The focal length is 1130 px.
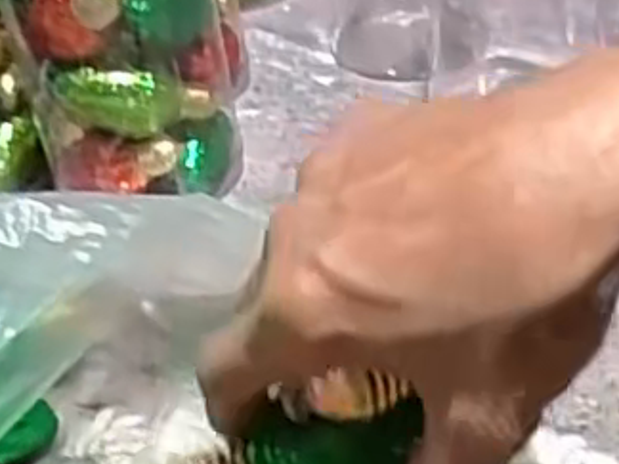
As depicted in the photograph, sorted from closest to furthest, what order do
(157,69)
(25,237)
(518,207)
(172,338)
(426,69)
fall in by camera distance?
(518,207)
(25,237)
(172,338)
(157,69)
(426,69)

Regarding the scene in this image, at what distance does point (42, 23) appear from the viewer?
687 millimetres

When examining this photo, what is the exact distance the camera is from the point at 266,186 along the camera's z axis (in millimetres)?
766

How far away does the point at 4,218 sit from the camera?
1.556 ft

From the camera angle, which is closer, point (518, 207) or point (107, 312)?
point (518, 207)

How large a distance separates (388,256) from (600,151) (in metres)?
0.050

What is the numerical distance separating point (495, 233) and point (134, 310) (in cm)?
41.9

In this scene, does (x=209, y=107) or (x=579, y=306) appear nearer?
(x=579, y=306)

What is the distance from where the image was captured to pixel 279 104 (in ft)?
2.805

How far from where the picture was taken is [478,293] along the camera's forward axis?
9.22 inches

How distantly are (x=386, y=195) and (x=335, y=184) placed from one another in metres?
0.017

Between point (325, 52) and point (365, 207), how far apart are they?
0.672 meters

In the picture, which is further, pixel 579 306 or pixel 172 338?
pixel 172 338

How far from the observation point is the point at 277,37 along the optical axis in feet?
3.128

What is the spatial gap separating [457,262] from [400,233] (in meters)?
0.014

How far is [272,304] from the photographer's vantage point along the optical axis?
251 millimetres

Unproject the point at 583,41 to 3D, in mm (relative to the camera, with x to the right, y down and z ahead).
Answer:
(211, -147, 852)

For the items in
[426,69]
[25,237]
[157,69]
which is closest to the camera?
[25,237]

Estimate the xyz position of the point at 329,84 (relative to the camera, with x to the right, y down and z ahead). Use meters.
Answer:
(0.016, -0.113, 0.866)

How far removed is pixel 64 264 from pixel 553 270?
278mm

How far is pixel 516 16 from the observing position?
927 millimetres

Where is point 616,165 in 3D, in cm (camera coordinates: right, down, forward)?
(6.4, -1.4, 23.2)

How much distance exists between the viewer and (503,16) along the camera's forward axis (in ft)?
3.051
